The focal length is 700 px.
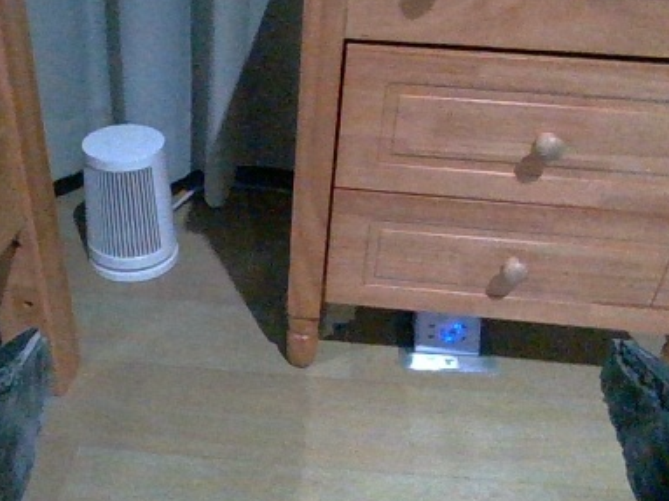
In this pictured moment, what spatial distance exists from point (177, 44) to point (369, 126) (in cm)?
41.5

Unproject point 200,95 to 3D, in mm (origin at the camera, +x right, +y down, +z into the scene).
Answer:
(-196, -227, 995)

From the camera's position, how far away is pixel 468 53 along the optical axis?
61.5 cm

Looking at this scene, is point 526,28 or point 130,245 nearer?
point 526,28

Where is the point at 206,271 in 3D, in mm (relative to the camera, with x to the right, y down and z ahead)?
(-181, 30, 979)

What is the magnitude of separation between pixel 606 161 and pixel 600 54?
0.337 ft

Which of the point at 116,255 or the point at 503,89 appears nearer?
the point at 503,89

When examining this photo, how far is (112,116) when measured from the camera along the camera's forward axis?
1.001m

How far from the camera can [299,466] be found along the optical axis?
2.367 feet

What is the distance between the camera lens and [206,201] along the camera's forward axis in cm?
109.0

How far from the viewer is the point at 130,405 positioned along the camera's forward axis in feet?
2.510

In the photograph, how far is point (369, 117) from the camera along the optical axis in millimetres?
653

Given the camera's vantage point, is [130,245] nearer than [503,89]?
No

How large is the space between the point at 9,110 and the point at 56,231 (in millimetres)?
150

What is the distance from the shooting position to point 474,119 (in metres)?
0.651

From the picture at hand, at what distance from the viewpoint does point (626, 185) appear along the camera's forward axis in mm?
684

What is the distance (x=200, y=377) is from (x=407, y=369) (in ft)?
0.802

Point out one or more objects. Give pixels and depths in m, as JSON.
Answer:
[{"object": "power strip", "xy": [448, 337], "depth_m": 0.878}]
